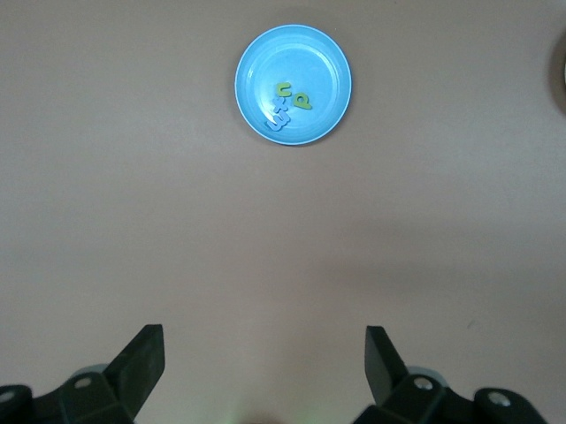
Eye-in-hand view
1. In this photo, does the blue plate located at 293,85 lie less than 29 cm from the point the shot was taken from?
No
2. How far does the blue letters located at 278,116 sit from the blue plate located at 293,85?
6.0 cm
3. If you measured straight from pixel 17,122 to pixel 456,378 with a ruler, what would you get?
96.8 cm
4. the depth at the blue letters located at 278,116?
60.6 cm
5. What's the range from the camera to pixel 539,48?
58.6 cm
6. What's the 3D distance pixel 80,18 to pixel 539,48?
80.3 cm
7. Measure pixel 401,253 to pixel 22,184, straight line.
72.8 cm
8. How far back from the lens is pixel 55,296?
67.1 cm
